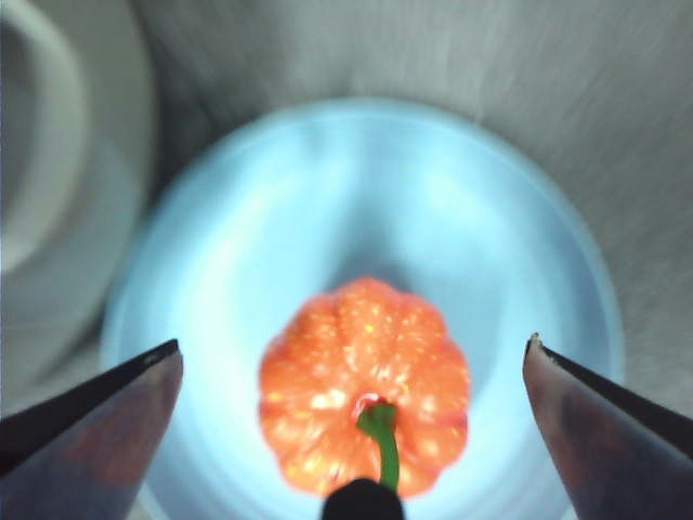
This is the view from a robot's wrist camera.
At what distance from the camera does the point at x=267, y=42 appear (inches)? 9.0 in
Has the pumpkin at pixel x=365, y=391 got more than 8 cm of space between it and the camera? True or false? true
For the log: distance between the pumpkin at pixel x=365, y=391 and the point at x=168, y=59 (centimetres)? 17.8 cm
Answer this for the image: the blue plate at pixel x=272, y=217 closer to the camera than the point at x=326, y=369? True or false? false
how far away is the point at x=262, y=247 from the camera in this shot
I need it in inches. 8.8 in
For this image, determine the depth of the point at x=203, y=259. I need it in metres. 0.219 m
